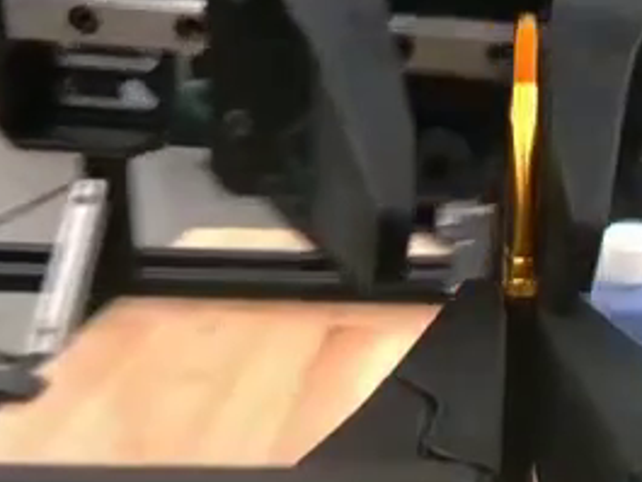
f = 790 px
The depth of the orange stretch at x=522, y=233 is 10 cm.
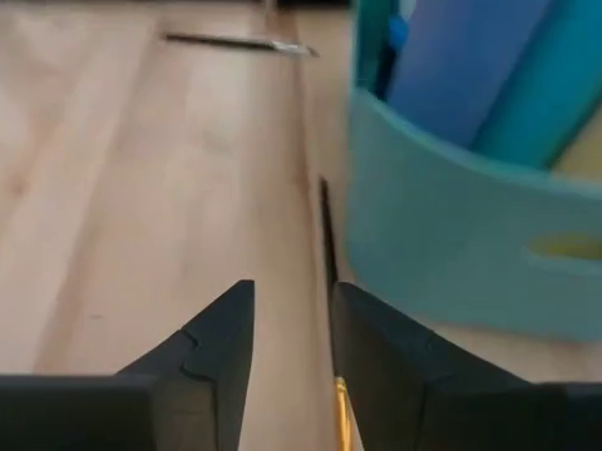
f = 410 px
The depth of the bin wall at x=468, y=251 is 15 cm.
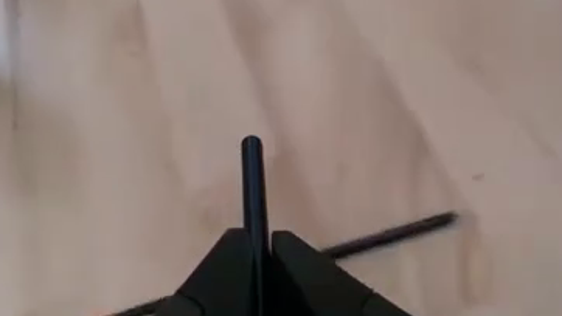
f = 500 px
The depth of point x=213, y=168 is 21 cm.
